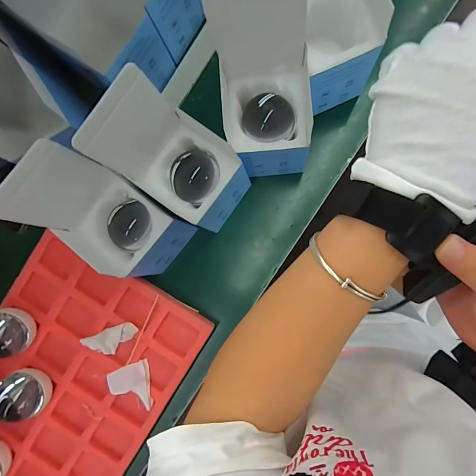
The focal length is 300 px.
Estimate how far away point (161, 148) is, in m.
0.340
